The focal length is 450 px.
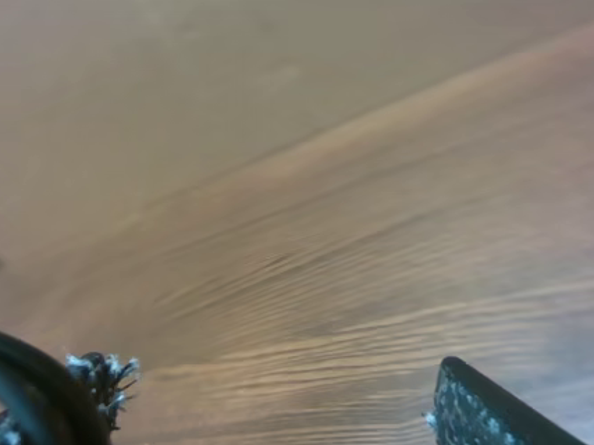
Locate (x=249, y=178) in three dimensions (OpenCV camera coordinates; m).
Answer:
(-0.076, -0.070, 0.715)

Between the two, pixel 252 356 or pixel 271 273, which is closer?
pixel 252 356

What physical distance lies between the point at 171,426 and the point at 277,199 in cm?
31.5

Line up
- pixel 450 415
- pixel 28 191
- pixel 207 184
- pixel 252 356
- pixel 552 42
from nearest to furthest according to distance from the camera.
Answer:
pixel 450 415 < pixel 252 356 < pixel 552 42 < pixel 207 184 < pixel 28 191

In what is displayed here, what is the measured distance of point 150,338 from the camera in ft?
1.797

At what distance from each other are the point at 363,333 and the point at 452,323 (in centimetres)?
7.6

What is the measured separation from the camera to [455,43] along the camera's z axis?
1.987ft

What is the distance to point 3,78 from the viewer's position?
70.0 centimetres

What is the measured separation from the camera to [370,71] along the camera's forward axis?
0.642 meters

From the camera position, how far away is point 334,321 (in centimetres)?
42.6

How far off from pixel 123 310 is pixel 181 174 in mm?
269

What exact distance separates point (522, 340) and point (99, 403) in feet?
1.061

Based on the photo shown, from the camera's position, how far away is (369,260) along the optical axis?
0.460 meters

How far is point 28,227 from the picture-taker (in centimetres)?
92.0

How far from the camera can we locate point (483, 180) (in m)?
0.461

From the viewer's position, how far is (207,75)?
2.191ft

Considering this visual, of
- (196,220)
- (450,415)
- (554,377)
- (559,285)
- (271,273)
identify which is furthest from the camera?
(196,220)

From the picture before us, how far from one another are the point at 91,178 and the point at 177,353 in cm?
45.9

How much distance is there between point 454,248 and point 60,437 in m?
0.395

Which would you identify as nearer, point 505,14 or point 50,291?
point 505,14

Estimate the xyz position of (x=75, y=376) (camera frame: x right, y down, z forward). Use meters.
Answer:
(-0.038, 0.026, 0.077)

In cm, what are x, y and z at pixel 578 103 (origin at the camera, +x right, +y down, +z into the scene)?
(29.2, -12.4, 47.1)
